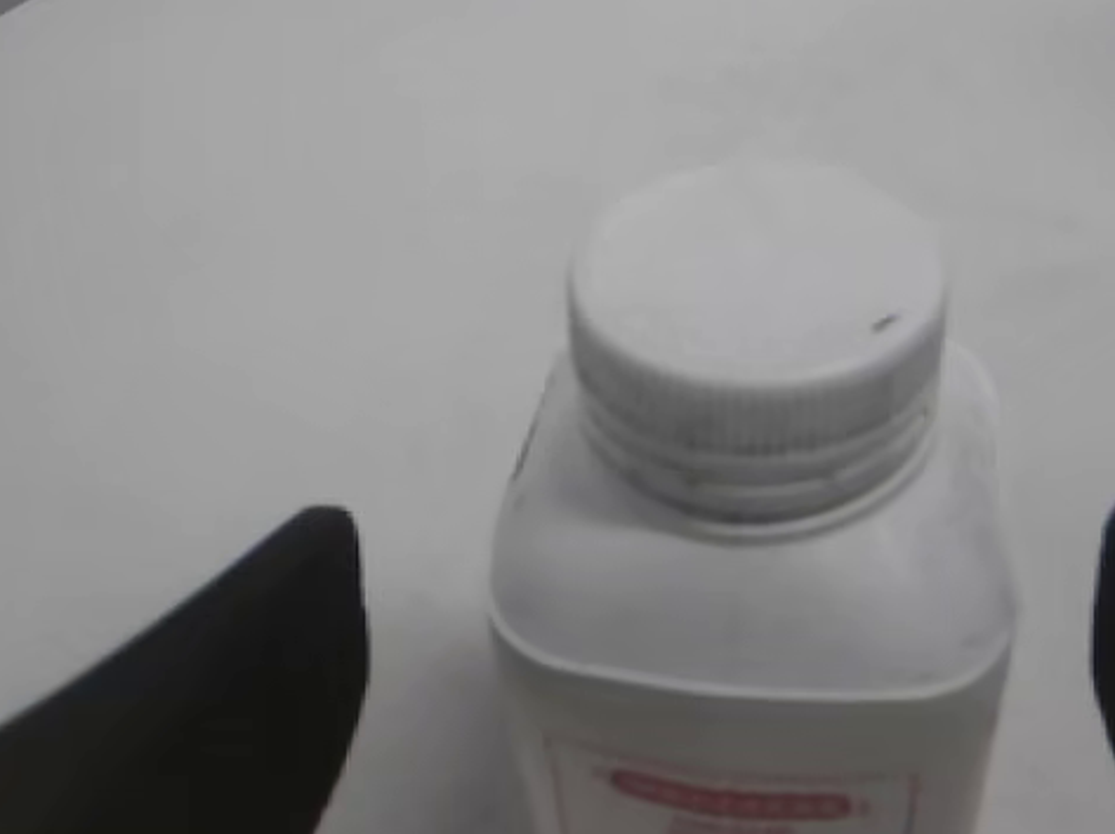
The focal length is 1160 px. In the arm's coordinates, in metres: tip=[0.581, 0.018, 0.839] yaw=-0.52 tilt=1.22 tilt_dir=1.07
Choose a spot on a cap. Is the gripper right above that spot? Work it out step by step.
Cap: at (753, 328)
Spot straight below the gripper: (730, 588)
Error right in the image ≈ 0.002 m
Error up in the image ≈ 0.012 m
Image right, in the arm's axes = (cos(yaw), sin(yaw)) = (cos(-0.52), sin(-0.52)) = (0.868, -0.497)
Image up, in the arm's axes = (-sin(yaw), cos(yaw)) = (0.497, 0.868)
Move = error right × image right + error up × image up = 0.002 × (0.868, -0.497) + 0.012 × (0.497, 0.868) = (0.008, 0.009) m
Target = tip + move = (0.581, 0.018) + (0.008, 0.009) = (0.589, 0.027) m
Distance to move = √(0.008² + 0.009²) = 0.012 m
Lined up (within 0.02 m)? 0.012 < 0.02, so yes
